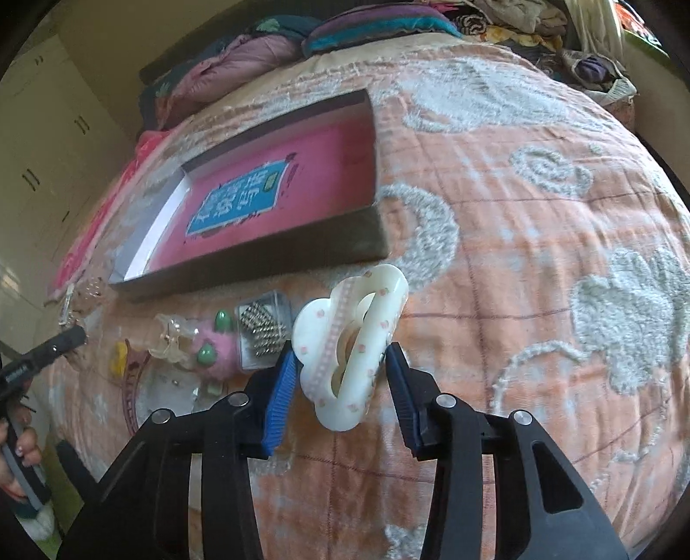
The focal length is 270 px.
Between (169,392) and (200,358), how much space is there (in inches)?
2.85

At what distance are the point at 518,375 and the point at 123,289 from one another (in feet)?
1.109

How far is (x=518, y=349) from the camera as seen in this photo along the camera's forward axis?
10.8 centimetres

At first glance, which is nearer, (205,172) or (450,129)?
(450,129)

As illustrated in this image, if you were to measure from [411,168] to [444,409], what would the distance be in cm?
18.2

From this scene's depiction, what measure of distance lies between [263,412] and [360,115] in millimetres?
312

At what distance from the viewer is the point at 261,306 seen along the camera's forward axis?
0.501 feet

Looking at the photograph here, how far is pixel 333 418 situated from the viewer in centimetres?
9.9

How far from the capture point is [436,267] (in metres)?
0.142

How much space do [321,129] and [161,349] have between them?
28.8 centimetres

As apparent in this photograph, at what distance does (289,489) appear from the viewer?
0.108 metres

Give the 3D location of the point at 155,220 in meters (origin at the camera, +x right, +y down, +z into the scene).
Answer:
(-0.257, -0.082, 0.288)

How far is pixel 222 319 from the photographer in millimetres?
142

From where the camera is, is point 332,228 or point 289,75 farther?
point 289,75

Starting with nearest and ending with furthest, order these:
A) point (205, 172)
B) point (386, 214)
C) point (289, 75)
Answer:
point (386, 214) < point (205, 172) < point (289, 75)

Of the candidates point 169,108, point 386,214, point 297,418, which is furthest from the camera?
point 169,108

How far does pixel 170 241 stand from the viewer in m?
0.270

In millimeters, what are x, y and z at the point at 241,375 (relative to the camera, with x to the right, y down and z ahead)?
(-63, 58, 147)

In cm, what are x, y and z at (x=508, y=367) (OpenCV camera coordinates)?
(7.8, 4.2, 10.5)

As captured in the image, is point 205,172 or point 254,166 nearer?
point 254,166

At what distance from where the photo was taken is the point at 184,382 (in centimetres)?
15.7

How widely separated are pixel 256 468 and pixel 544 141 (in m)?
0.338

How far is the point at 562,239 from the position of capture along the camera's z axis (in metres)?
0.124
